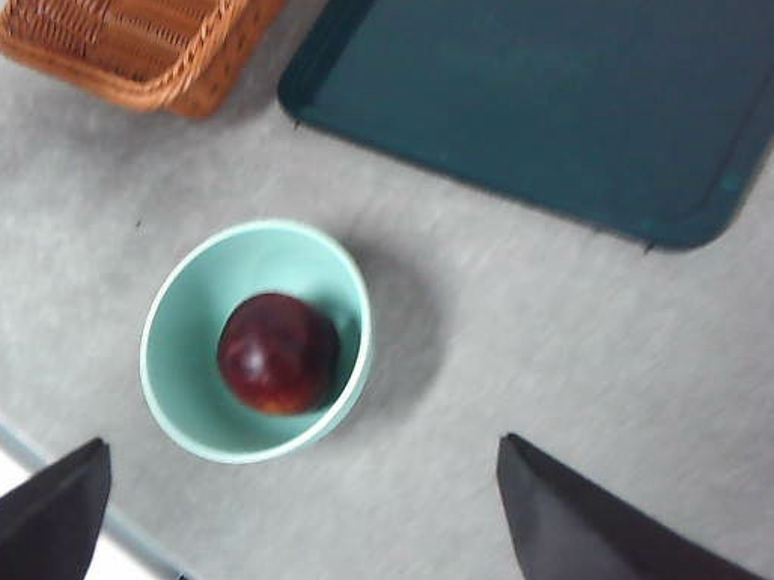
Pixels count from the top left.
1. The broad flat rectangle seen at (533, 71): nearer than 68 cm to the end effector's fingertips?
Yes.
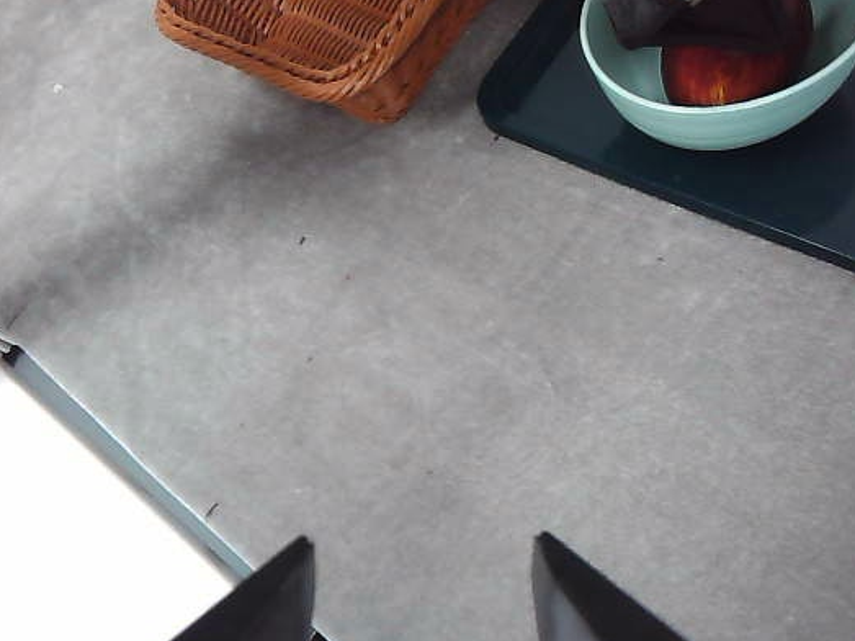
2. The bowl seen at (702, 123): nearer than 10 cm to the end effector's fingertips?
No.
